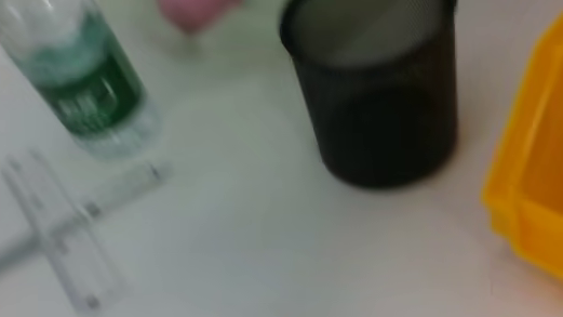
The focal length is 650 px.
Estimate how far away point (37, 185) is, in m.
0.453
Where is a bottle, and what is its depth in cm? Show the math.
Pixel: (47, 22)
Edge pixels: (13, 60), (95, 5)
Span in the image = sqrt((95 - 13)^2 + (60 - 5)^2) = 99 px
Actual span ≈ 5.7 cm
Depth = focal length * actual span / span in the image = 650 * 5.7 / 99 = 37.4 cm
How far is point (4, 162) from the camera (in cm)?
48.0
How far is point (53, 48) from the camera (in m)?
0.367
